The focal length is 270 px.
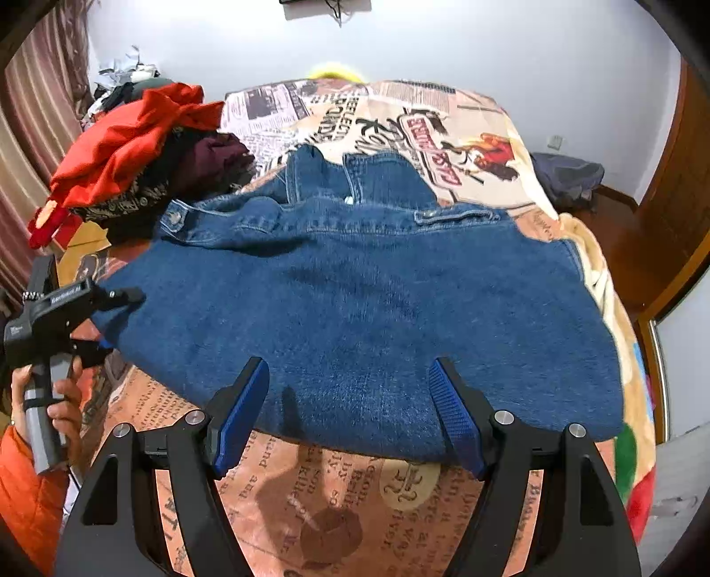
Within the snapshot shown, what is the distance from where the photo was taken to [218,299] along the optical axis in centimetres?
20.4

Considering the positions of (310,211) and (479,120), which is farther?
(479,120)

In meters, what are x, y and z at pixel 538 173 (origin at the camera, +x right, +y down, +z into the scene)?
(0.926, -0.581, 0.977)

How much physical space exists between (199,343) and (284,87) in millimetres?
664

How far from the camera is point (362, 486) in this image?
0.115 m

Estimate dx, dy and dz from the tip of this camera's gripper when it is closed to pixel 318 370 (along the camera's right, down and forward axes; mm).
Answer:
(-16, 6, 20)

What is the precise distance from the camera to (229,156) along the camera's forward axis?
1.116 feet

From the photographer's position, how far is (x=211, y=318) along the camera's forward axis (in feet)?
0.628

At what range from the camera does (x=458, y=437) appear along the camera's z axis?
0.076 m

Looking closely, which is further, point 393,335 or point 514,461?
point 393,335

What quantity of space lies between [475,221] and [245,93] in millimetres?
656

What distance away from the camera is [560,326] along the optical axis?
0.437ft

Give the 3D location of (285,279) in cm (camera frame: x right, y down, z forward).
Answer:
(-4.6, -1.1, 20.7)

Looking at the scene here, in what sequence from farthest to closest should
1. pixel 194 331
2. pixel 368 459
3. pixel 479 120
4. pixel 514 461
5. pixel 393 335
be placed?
pixel 479 120, pixel 194 331, pixel 393 335, pixel 368 459, pixel 514 461

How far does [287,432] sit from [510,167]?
0.529 metres

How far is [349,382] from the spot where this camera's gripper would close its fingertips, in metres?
0.014

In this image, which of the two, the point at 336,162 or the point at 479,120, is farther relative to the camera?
the point at 479,120

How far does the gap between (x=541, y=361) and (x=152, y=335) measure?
0.277 metres

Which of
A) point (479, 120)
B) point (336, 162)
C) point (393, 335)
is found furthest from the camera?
point (479, 120)

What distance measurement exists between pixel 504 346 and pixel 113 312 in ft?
1.066

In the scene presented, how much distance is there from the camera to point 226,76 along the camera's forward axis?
3.323 feet

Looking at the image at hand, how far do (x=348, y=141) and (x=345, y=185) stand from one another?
0.169 metres

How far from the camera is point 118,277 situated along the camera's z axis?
0.779 ft

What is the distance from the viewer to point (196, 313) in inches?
7.70

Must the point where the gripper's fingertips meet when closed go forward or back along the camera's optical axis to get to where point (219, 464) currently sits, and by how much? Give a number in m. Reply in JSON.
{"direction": "back", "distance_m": 0.071}

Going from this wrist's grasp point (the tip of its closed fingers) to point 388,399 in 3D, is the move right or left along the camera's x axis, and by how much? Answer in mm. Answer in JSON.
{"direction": "right", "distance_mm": 20}

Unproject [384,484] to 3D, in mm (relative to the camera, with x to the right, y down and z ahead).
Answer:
(19, 95, 112)
